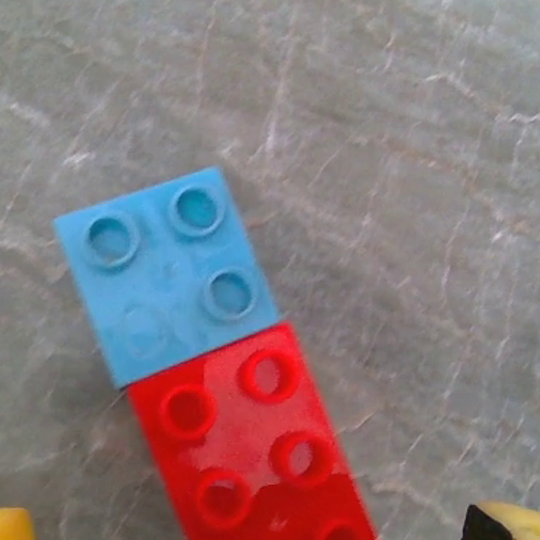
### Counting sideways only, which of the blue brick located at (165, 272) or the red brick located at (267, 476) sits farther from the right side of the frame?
the blue brick

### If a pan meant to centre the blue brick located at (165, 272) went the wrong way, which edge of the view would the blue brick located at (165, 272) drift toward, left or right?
left

